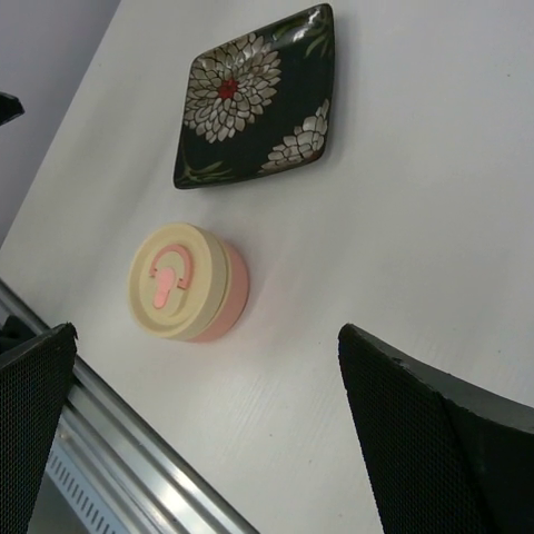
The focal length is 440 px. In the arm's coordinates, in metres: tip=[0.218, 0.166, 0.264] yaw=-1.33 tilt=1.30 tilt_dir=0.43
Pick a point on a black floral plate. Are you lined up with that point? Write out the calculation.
Black floral plate: at (260, 89)
Going straight down, the gripper lands at: (387, 390)
Error right in the picture: about -0.089 m
Error up in the picture: about 0.338 m
Picture right, in the arm's axes = (cos(yaw), sin(yaw)) = (cos(-1.33), sin(-1.33)) = (0.238, -0.971)
Picture up, in the arm's axes = (-sin(yaw), cos(yaw)) = (0.971, 0.238)
Move = error right * picture right + error up * picture up = -0.089 * (0.238, -0.971) + 0.338 * (0.971, 0.238) = (0.307, 0.167) m
New position = tip + move = (0.218, 0.166) + (0.307, 0.167) = (0.525, 0.333) m
Distance to move = sqrt(0.307^2 + 0.167^2) = 0.349 m
Lined up (within 0.02 m)? 0.349 >= 0.02, so no
